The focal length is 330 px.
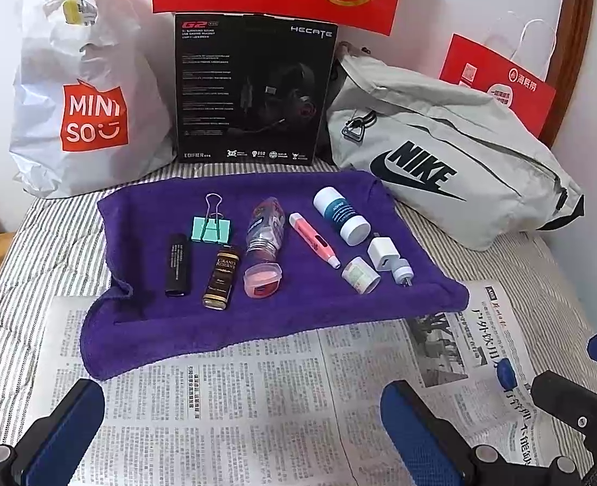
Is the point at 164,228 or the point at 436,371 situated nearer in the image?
the point at 436,371

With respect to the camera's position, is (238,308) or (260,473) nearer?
(260,473)

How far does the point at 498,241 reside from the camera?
49.7cm

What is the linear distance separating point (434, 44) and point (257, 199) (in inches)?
17.40

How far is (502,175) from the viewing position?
385 mm

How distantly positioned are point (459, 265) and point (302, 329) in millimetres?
261

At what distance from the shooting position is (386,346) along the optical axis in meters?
0.312

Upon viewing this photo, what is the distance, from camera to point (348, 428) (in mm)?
245

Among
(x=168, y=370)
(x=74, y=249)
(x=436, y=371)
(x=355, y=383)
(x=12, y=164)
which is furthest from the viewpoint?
(x=12, y=164)

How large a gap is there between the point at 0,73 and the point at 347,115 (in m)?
0.599

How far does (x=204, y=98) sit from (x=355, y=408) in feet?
1.366

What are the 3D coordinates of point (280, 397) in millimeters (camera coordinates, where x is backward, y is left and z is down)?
(-257, 12, 128)

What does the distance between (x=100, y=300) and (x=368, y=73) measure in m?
0.425

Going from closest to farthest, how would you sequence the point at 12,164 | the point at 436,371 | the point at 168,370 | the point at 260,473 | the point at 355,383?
the point at 260,473, the point at 168,370, the point at 355,383, the point at 436,371, the point at 12,164

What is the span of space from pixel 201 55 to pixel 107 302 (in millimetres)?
326

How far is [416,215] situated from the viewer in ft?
1.608

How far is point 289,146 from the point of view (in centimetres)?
50.0

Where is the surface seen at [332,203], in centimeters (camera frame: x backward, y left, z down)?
(-40.2, -4.2, -4.8)

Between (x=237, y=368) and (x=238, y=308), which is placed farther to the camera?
(x=238, y=308)

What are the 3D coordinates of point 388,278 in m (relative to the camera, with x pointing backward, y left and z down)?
(-0.373, -0.104, 0.038)

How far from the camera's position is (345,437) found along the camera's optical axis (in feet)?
0.782

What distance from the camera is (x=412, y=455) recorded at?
0.079 m

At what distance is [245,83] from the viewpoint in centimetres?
41.4
